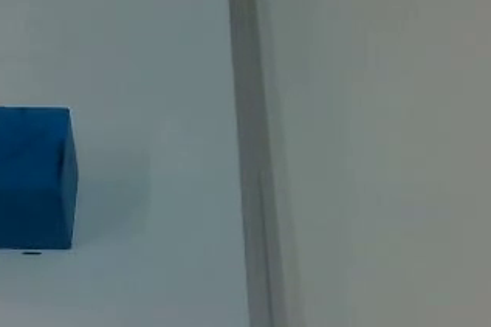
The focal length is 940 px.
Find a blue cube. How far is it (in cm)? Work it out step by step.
Position in the image: (19, 174)
Edges: (16, 107), (16, 248)
Size in pixels = 248 − 107 = 141 px
True size ≈ 6.6 cm
Depth = focal length × true size ÷ size in pixels = 940 × 6.6 ÷ 141 = 44.0 cm
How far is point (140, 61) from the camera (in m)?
0.532
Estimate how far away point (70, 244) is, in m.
0.447
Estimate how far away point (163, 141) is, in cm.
49.1
